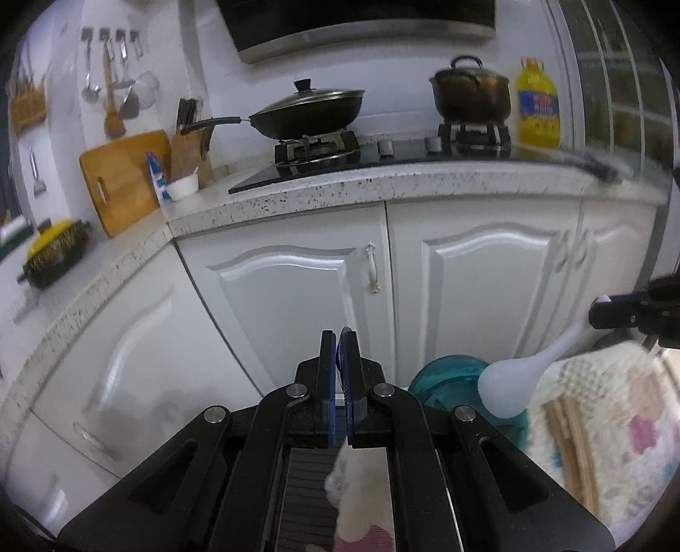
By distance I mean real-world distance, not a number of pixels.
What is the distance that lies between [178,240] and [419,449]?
0.592 metres

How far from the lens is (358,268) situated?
19.68 inches

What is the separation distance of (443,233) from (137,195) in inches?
33.88

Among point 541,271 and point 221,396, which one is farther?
point 221,396

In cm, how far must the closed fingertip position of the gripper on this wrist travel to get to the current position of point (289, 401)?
5.9

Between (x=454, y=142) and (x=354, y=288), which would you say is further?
(x=454, y=142)

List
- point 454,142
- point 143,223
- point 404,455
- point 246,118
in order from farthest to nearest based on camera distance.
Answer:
1. point 246,118
2. point 454,142
3. point 143,223
4. point 404,455

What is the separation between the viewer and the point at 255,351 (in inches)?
27.10

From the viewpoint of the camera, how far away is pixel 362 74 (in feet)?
2.370

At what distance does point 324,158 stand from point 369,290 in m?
0.340

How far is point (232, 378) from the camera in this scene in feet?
2.236

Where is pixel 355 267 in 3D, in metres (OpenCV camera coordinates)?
(0.036, -0.020, 0.499)

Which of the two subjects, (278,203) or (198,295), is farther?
(198,295)

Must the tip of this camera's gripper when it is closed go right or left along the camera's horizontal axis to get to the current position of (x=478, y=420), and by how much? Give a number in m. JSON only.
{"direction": "right", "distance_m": 0.043}

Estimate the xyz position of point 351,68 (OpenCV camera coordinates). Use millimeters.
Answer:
(54, -746, 713)

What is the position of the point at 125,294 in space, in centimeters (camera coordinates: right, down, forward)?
(-37.6, 3.1, 35.5)

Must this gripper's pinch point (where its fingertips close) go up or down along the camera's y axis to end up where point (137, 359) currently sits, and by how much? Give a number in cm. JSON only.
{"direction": "down", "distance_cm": 11.8}

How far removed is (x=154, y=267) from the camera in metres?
0.438

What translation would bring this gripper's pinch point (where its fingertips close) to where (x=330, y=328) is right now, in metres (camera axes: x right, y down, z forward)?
(-0.013, 0.082, 0.468)

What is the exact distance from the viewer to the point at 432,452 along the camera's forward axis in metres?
0.052

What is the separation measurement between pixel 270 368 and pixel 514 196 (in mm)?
753

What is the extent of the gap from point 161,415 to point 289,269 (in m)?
0.416

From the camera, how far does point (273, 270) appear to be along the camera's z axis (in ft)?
1.716

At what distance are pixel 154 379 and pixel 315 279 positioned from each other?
39.6cm

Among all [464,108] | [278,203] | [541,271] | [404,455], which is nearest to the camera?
[404,455]

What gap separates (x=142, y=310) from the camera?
39.8cm

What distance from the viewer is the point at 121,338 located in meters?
0.336
